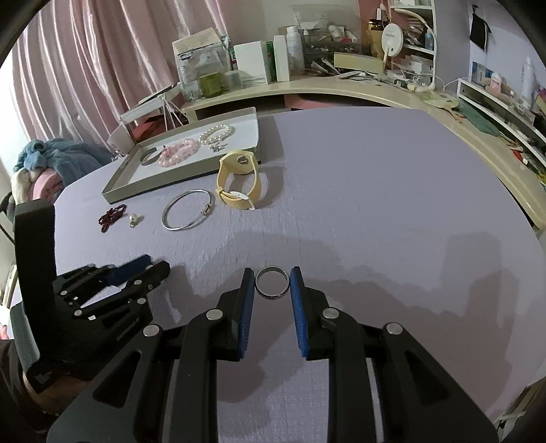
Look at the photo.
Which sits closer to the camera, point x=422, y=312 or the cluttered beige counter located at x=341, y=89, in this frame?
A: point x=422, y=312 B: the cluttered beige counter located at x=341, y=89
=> A
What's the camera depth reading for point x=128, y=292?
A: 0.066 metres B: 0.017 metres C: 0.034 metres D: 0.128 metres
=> D
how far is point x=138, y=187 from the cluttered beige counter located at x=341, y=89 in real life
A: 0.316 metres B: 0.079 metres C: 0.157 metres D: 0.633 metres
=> D
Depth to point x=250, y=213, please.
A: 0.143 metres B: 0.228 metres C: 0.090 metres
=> B
